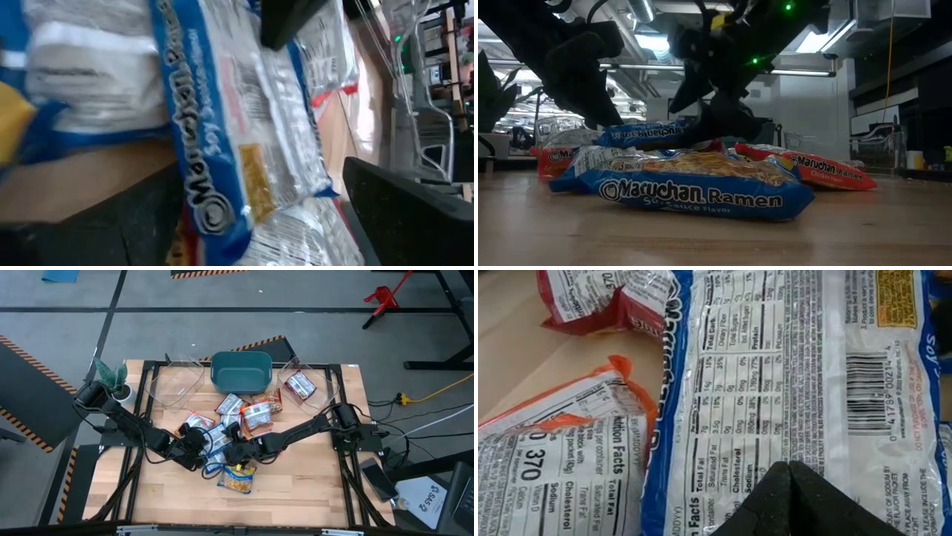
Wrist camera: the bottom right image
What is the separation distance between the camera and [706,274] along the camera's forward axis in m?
0.158

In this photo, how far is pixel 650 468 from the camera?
0.130 metres

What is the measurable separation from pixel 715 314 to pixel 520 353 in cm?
14.7

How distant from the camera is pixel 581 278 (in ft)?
0.693

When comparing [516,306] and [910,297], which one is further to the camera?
[516,306]

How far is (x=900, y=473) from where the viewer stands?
11.2 centimetres

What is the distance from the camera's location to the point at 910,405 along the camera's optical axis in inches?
4.69

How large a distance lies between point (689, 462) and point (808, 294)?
0.274 feet

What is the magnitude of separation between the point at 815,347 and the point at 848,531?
0.282 feet

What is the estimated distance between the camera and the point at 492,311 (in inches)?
9.82

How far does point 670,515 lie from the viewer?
0.122 m

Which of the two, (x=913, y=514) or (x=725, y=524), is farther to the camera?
(x=913, y=514)

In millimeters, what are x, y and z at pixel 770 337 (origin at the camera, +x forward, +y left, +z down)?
(137, -23, -27)

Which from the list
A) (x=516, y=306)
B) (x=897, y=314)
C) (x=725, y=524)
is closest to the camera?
(x=725, y=524)

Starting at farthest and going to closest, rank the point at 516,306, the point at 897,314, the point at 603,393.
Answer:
the point at 516,306
the point at 603,393
the point at 897,314

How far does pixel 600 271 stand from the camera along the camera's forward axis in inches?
8.38

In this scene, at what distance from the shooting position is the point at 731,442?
4.97 inches

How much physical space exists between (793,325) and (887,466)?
0.065 metres

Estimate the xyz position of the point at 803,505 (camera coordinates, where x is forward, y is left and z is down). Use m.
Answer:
(0.078, -0.021, 0.024)

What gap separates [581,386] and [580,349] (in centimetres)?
6.4

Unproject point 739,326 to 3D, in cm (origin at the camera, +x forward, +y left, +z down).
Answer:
(14.3, -1.1, -3.2)

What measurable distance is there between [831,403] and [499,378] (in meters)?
0.201

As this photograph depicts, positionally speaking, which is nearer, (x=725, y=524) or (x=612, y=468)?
(x=725, y=524)
